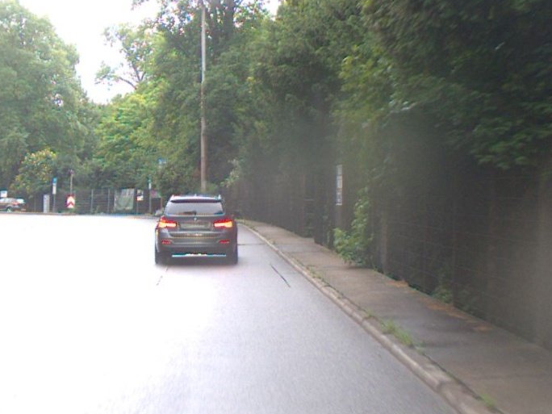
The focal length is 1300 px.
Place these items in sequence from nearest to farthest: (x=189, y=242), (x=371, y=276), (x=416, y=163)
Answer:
(x=416, y=163), (x=371, y=276), (x=189, y=242)

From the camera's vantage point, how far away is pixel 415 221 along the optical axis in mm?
19165

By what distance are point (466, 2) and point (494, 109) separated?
105cm

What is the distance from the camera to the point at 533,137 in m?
11.8

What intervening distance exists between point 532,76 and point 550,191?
3.38ft

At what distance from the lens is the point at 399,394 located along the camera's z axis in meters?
10.1

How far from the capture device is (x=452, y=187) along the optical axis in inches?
652

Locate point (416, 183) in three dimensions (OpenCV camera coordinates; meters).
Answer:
(1.91, -0.30, 17.83)

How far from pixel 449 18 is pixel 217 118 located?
66.6m

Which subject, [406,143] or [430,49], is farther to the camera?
[406,143]

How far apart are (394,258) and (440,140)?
21.1 ft

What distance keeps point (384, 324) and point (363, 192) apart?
10523 millimetres

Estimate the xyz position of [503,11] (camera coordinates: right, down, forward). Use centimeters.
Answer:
(203, -165, 1162)

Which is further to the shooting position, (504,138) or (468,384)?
(504,138)

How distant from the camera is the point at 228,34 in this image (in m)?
79.7

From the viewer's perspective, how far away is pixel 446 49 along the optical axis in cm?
1274

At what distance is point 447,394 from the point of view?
32.9 ft

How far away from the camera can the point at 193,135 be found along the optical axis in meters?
79.5

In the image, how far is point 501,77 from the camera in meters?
12.5

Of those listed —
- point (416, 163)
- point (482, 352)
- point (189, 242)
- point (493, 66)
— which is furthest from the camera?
point (189, 242)

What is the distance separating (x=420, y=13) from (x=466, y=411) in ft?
13.2

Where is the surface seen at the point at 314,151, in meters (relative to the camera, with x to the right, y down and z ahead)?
(0.96, -1.33, 32.52)

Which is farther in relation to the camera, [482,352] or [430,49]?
[430,49]
